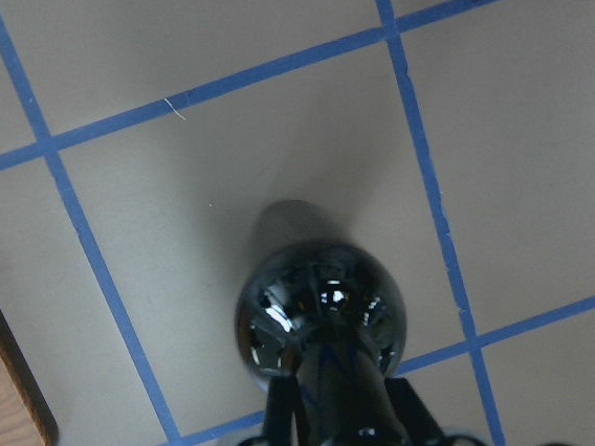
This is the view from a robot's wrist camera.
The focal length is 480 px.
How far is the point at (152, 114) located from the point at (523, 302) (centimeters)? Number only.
30.1
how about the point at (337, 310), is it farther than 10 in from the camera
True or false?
false
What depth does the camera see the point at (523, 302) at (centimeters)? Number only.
36.5
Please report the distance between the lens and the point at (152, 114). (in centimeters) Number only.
32.3
